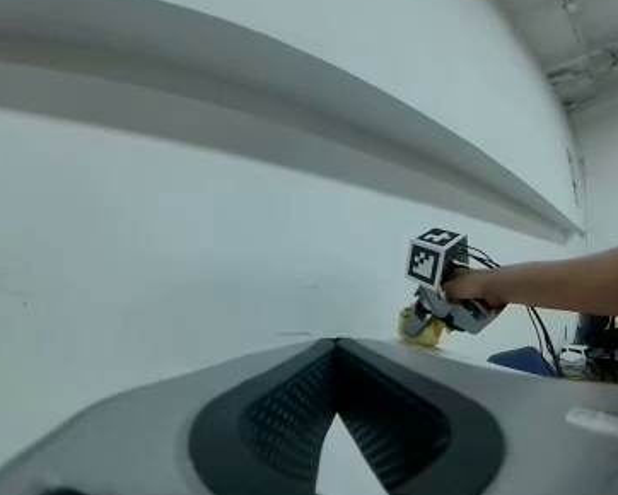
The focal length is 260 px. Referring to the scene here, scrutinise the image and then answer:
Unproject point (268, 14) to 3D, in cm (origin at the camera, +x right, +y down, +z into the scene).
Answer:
(-7.2, -37.8, 32.3)

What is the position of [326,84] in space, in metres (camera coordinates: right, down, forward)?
(0.033, -0.328, 0.457)

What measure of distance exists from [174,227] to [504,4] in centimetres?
219.8

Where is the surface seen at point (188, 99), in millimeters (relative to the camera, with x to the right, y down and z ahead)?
(-230, -270, 414)

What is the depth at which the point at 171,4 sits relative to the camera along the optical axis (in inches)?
10.64

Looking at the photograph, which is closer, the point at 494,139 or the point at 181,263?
the point at 181,263

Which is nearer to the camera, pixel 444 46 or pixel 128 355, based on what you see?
pixel 128 355

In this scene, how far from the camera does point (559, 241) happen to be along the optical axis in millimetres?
1452

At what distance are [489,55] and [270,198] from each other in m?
1.05

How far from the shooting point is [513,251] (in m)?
1.00

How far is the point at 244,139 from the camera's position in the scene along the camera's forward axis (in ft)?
1.53

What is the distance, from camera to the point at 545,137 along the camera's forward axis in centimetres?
100.1

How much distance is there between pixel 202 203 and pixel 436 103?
22.38 inches

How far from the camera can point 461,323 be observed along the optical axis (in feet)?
1.12

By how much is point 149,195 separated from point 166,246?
0.302 feet

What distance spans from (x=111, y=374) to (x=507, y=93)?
1.48m

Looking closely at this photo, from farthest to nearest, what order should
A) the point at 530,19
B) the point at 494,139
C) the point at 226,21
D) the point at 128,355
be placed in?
the point at 530,19 → the point at 494,139 → the point at 128,355 → the point at 226,21

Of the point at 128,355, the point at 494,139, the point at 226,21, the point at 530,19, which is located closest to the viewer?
the point at 226,21

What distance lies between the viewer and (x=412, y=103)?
1.590 ft

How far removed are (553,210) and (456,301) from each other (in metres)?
1.45

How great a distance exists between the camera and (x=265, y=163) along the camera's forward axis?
1.598ft

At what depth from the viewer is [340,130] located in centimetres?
56.5

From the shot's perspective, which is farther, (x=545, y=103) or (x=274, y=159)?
(x=545, y=103)
